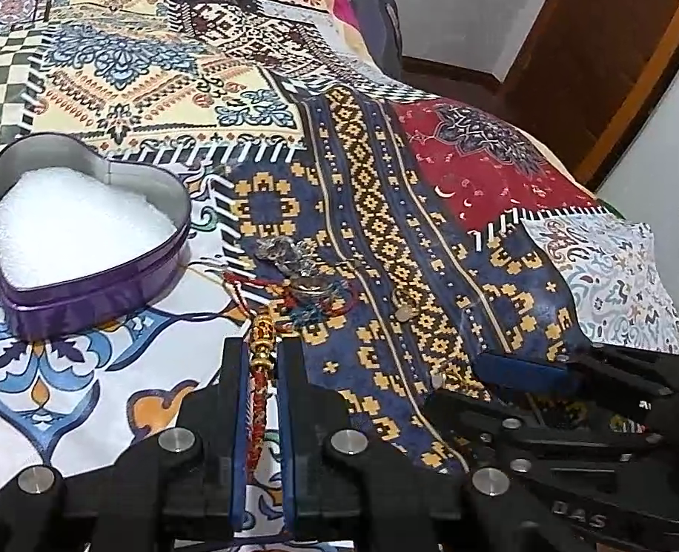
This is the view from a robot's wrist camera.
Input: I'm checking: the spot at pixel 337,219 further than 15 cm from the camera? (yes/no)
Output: yes
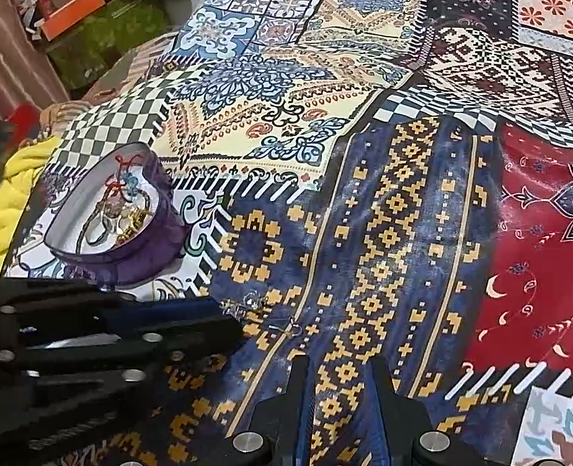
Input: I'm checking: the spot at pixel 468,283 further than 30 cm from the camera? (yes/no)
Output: no
